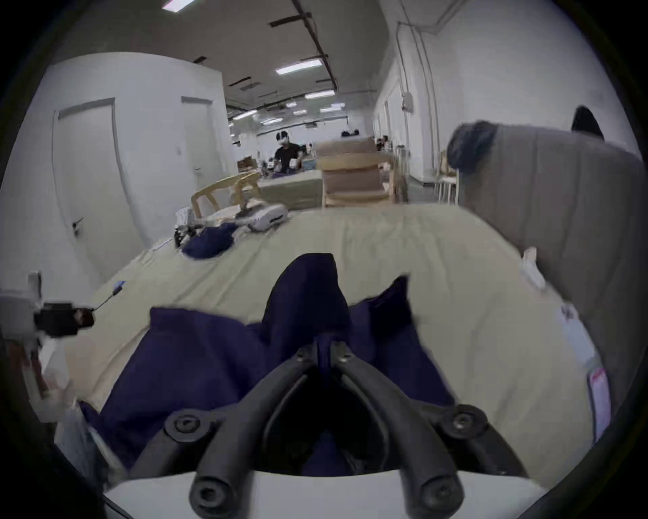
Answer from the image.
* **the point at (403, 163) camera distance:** 153 inches
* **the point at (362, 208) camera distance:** 33 inches
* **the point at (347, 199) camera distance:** 50 inches
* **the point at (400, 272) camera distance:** 16 inches
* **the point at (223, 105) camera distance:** 101 inches
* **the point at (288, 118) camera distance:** 243 inches
